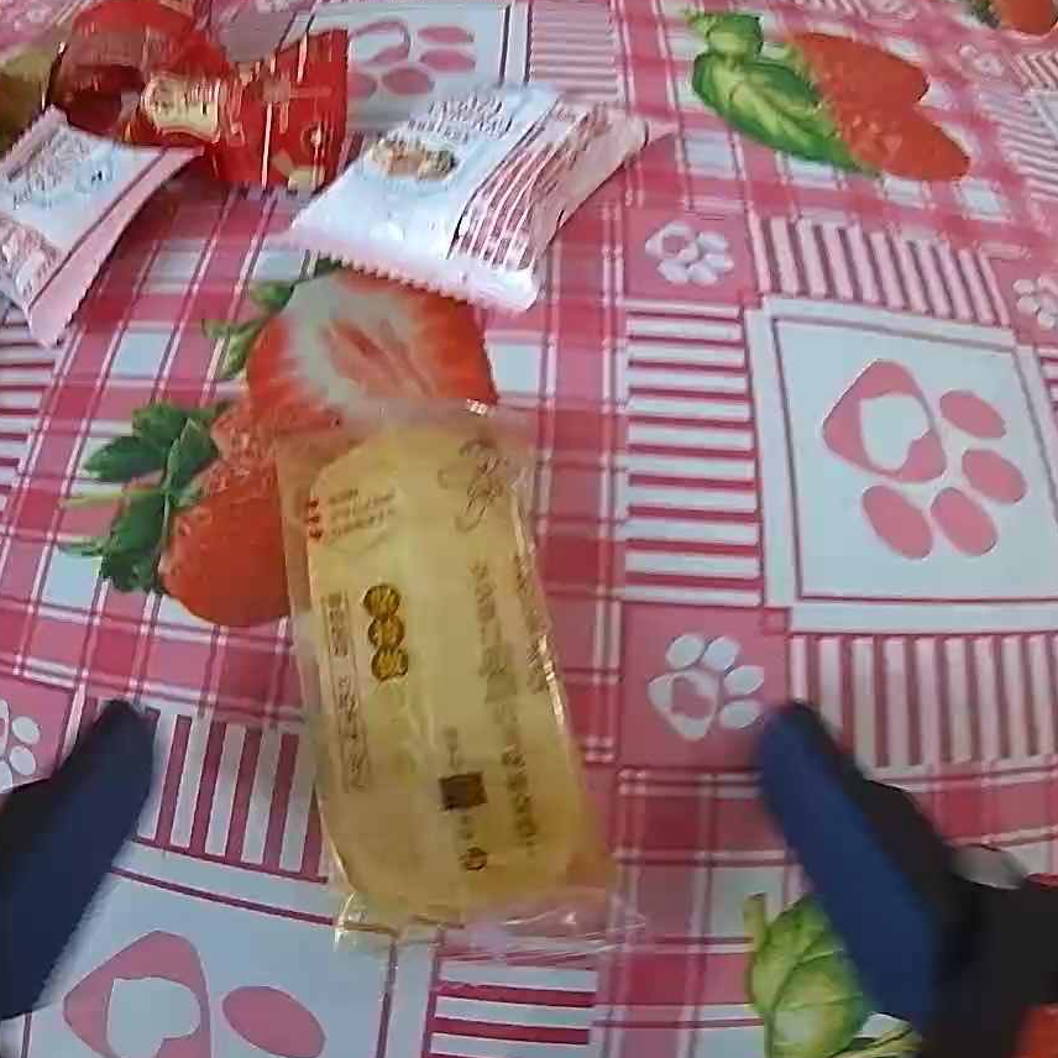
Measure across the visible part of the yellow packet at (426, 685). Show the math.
Actual size ≈ 3.7 cm
Edge pixels: (307, 705), (554, 664)
Apparent size = sqrt((554 - 307)^2 + (705 - 664)^2) = 250 px
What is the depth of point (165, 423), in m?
0.149
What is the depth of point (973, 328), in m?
0.145
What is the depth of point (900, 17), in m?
0.203
